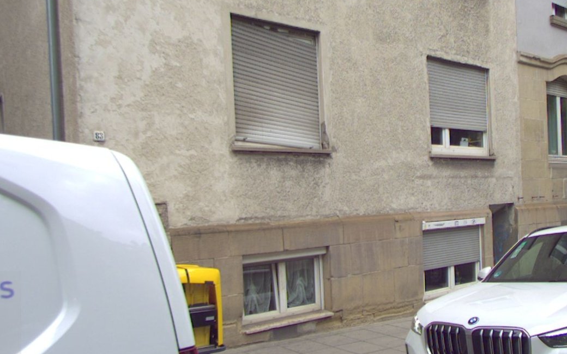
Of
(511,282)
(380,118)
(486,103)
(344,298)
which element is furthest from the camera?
(486,103)

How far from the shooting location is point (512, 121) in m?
10.7

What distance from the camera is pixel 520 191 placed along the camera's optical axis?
423 inches

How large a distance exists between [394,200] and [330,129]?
1.66m

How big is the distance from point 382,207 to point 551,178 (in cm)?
530

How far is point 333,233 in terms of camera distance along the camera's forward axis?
7.74 meters

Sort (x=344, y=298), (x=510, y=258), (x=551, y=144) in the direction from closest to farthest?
(x=510, y=258), (x=344, y=298), (x=551, y=144)

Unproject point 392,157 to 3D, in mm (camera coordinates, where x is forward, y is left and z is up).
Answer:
(8664, -1787, 300)

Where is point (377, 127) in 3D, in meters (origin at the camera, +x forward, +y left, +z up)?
(8.51, -1.52, 0.74)

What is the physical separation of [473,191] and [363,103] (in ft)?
9.90

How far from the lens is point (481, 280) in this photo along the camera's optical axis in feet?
16.4

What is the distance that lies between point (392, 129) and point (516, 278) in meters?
4.27

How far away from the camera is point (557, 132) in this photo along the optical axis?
12.4 m

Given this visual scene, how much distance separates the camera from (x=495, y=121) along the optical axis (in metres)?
10.4

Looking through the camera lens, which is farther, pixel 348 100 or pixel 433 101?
pixel 433 101

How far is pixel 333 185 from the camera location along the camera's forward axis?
7931 mm

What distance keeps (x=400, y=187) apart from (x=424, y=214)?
643 mm

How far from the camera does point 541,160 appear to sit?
11.3m

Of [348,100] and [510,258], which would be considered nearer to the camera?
[510,258]

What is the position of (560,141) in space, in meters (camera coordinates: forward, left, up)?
(12.32, -6.56, 0.80)

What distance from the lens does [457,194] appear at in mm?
9540

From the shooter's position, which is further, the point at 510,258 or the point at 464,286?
the point at 510,258

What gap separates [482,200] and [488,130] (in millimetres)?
1405
